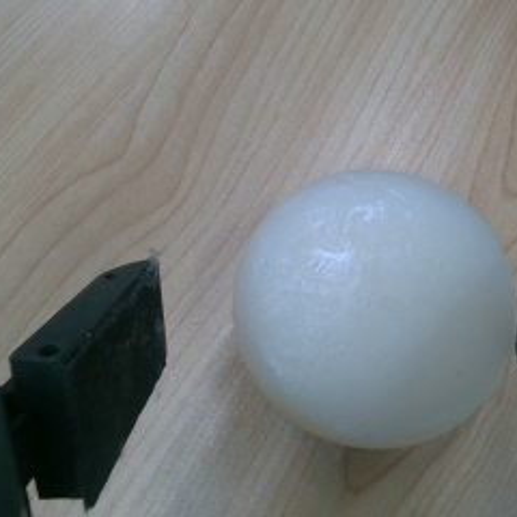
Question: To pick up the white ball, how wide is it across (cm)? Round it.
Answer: approx. 6 centimeters

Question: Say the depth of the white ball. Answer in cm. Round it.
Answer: approx. 10 centimeters

